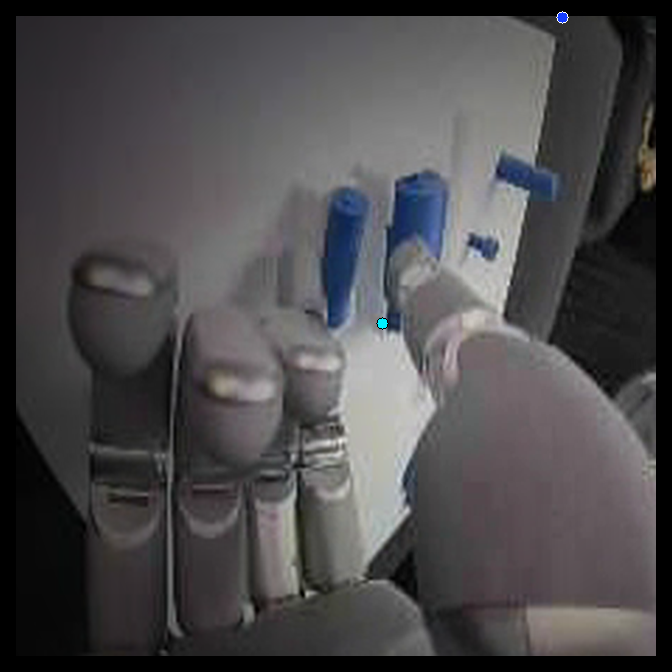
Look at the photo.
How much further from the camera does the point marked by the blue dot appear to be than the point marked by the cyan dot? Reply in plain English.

About 4.2 cm.

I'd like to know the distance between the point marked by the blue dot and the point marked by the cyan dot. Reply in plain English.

The distance is about 28.7 cm.

